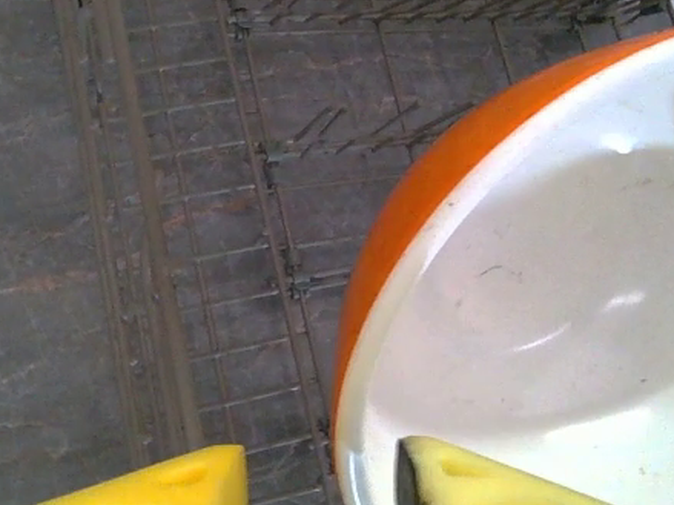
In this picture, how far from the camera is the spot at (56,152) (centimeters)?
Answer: about 39.0 centimeters
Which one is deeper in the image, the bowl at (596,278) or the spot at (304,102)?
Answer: the spot at (304,102)
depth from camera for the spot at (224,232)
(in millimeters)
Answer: about 417 millimeters
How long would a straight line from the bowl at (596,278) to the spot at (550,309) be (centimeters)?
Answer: about 1.3 centimeters
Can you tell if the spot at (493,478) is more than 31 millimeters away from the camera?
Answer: yes
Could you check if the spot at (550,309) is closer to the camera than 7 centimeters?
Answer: no
